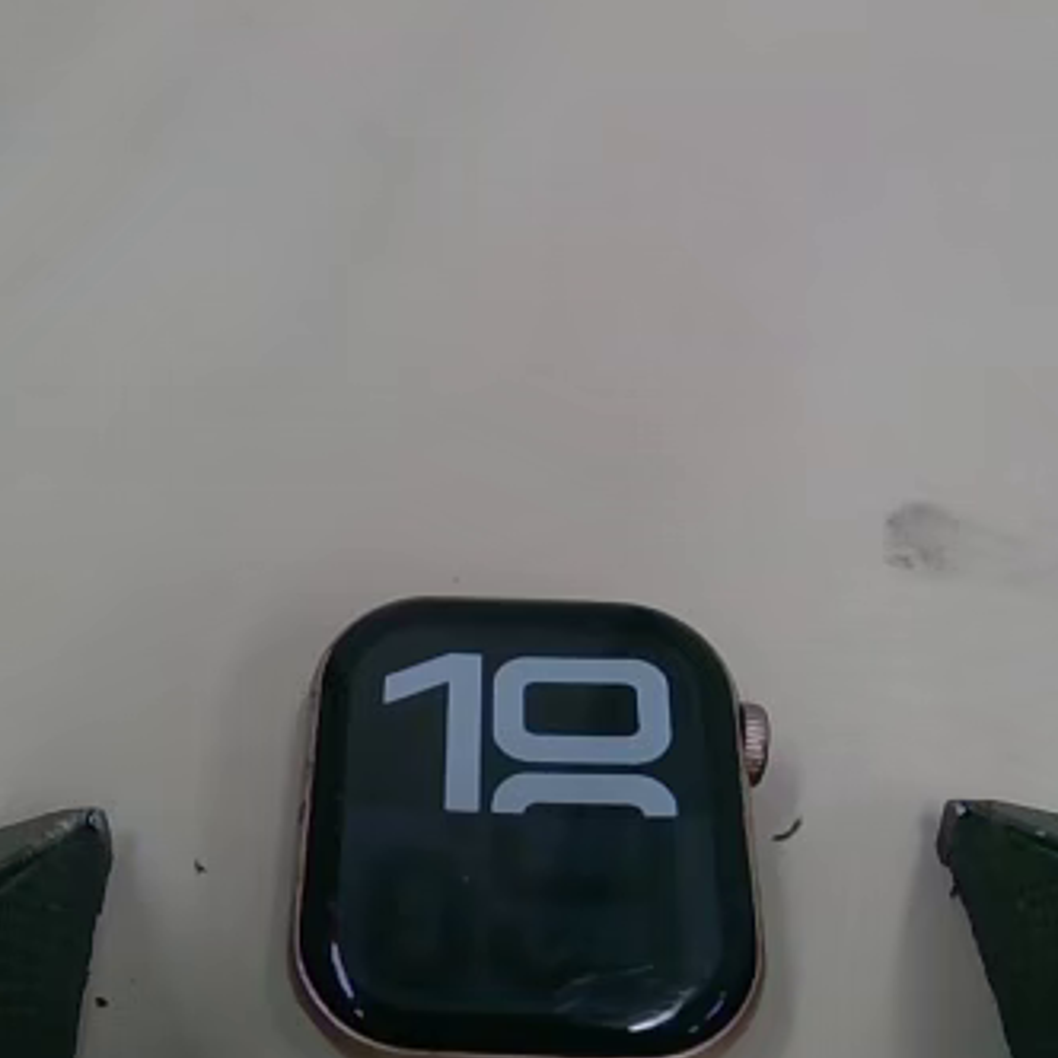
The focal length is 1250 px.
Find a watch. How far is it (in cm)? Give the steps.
Pixel: (530, 839)
Endpoints: (297, 837), (750, 850)
Apparent size = sqrt((750 - 297)^2 + (850 - 837)^2) = 453 px
True size ≈ 3.5 cm
Distance = focal length * true size / apparent size = 1250 * 3.5 / 453 = 9.7 cm
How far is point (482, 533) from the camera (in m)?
0.124
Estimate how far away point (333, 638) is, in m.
0.117
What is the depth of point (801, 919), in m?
0.101
